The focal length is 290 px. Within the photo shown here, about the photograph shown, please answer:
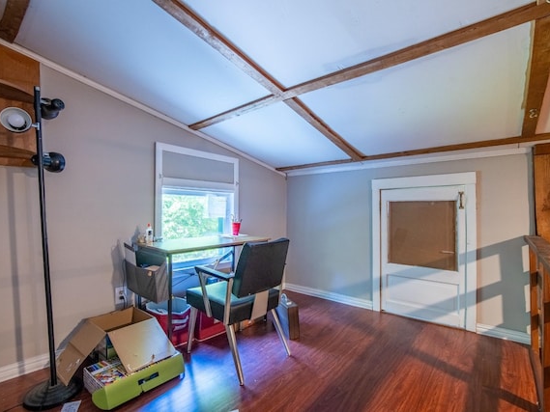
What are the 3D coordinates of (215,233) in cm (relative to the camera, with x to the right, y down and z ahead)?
(-69, 32, 330)

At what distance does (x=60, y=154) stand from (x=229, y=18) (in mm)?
1564

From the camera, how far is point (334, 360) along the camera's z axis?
222cm

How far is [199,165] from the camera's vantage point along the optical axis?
3087 mm

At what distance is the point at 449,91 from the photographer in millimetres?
1918

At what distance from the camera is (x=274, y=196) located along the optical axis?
4027 mm

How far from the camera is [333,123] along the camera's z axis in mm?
2561

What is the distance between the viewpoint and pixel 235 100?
93.2 inches

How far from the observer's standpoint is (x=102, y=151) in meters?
2.36

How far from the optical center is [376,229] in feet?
10.8

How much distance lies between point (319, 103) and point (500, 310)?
2.50 meters

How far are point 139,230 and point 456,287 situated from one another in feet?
10.1

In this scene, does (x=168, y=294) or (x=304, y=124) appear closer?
(x=168, y=294)

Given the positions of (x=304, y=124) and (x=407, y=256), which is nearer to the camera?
(x=304, y=124)

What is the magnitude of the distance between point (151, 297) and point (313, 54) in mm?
1986

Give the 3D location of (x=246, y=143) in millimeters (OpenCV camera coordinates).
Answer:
(-320, -716, 3254)

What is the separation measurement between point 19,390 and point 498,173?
13.4 ft

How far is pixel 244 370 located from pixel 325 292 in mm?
1911

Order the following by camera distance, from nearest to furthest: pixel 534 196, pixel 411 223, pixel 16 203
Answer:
1. pixel 16 203
2. pixel 534 196
3. pixel 411 223

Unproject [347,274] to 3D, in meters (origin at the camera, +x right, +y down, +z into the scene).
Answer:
(0.90, 0.85, 3.56)

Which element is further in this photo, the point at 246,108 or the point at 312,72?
the point at 246,108

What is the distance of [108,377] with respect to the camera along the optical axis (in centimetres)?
173

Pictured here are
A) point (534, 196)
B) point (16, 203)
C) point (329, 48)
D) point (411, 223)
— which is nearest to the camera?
point (329, 48)
